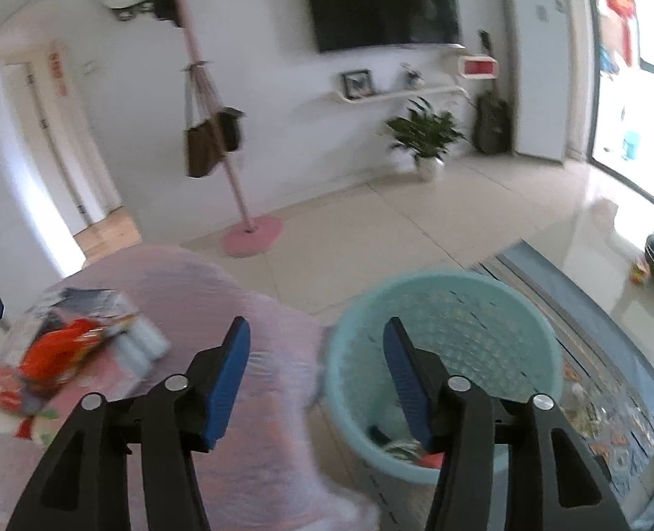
Find the distance between the potted plant at 426,135 and the camera.
Answer: 163.5 centimeters
What's the depth of the wall TV at 379,3 in this frame?
Answer: 123.1 centimeters
What's the distance from my viewpoint to the white fridge at 536,57?
Answer: 139.5 centimeters
Of the pink coat stand at 231,179 and the pink cover at 261,464, which has the smaller depth?
Answer: the pink cover
